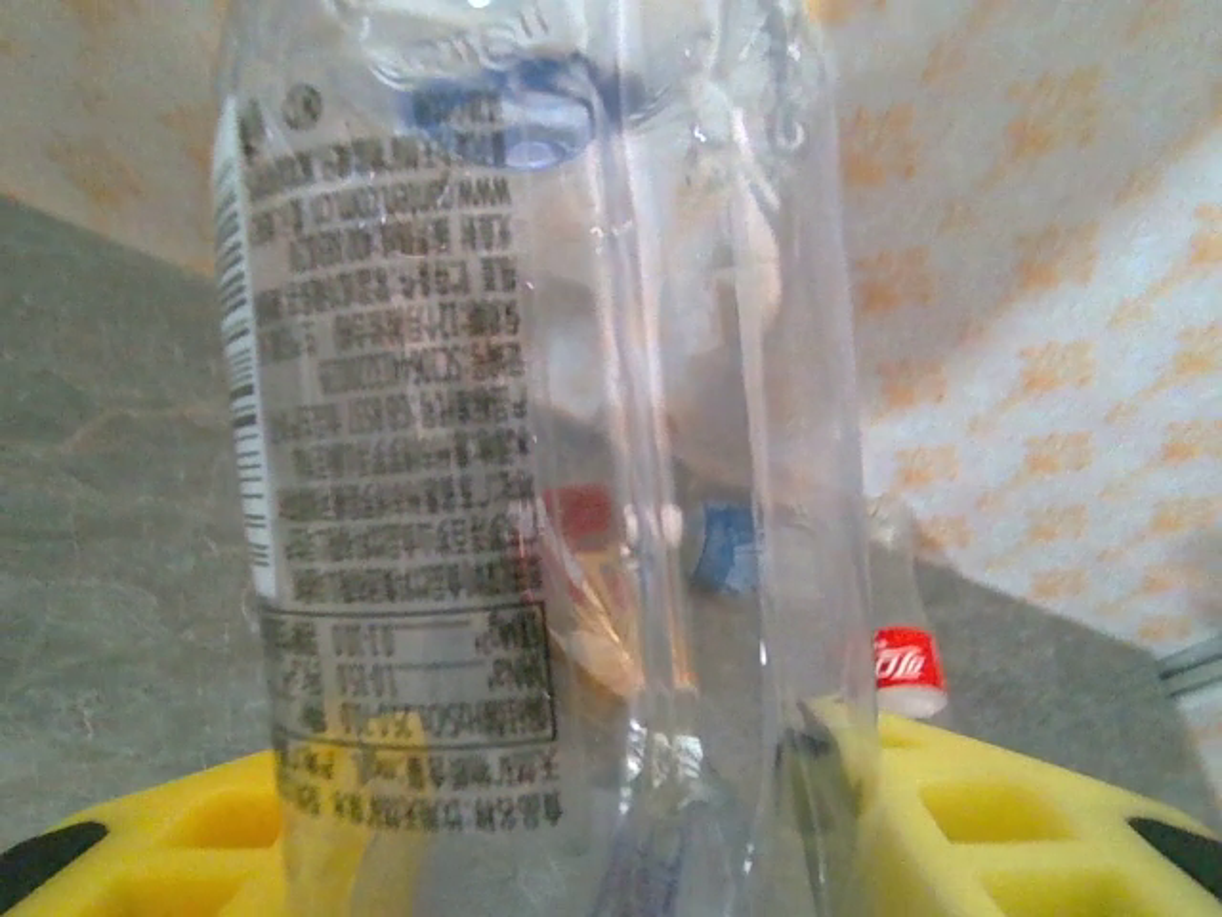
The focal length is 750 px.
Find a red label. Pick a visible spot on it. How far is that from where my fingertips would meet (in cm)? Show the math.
Where the fingertips would meet: pixel (611, 738), depth ≈ 9.4 cm
Red label: pixel (905, 660), depth ≈ 53.0 cm
Ahead = object depth - fingertip depth = 53.0 - 9.4 = 43.6 cm
Right of the fingertips ≈ 21.5 cm
Down from the fingertips ≈ 10.7 cm
Straight-line distance = sqrt(ahead^2 + right^2 + down^2) = sqrt(43.6^2 + 21.5^2 + 10.7^2) = 49.8 cm
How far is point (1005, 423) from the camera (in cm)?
57.0
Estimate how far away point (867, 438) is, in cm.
59.8
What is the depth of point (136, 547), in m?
0.408
